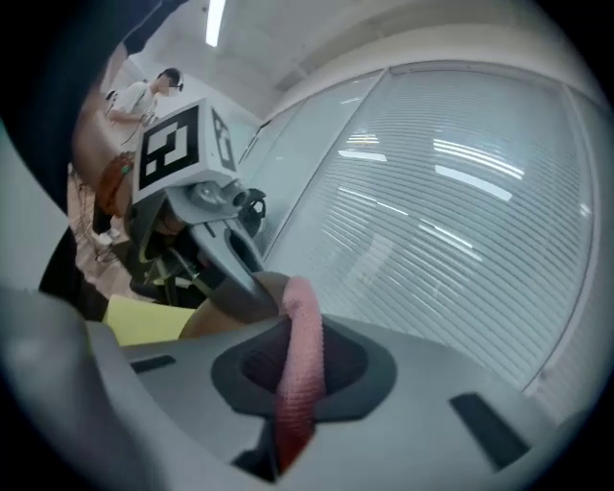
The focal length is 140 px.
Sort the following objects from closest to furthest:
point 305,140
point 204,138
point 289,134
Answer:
point 204,138
point 305,140
point 289,134

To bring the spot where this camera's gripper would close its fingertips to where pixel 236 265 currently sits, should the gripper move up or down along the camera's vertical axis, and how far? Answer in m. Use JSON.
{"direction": "up", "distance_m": 0.035}

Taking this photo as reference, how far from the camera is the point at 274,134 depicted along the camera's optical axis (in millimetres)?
1565

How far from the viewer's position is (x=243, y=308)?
0.358 ft

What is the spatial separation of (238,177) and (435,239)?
447 millimetres

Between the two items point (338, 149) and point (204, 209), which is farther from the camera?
point (338, 149)

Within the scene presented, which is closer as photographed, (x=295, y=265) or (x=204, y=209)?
(x=204, y=209)

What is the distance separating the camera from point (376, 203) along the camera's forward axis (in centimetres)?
45.6

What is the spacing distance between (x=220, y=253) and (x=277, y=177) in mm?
1076

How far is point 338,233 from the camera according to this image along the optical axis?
1.764 feet

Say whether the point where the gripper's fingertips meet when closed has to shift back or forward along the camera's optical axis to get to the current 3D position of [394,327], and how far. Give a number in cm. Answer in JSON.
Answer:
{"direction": "forward", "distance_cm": 21.6}

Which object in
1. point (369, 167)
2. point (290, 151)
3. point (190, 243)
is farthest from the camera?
point (290, 151)

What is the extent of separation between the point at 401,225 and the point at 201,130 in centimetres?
47.0

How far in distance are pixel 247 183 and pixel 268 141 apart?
66.4cm

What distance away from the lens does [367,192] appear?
488mm

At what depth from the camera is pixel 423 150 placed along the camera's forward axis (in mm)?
364

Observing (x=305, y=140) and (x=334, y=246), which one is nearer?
(x=334, y=246)

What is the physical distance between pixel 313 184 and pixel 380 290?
0.575m

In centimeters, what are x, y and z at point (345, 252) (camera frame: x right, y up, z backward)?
(13.6, -3.5, -49.5)

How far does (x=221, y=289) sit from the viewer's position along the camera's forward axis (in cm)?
10.0

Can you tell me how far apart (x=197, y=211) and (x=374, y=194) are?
1.690 feet

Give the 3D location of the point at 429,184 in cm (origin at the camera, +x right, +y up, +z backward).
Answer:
(36.7, 17.5, -34.1)

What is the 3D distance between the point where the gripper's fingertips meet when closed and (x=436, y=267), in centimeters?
38.3

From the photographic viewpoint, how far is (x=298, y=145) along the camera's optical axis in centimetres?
96.4

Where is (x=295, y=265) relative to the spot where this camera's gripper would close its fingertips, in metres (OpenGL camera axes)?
(-0.049, -0.050, -0.554)

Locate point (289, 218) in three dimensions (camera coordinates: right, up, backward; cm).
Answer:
(-9.7, 13.5, -78.0)

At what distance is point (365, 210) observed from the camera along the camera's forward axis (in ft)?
1.575
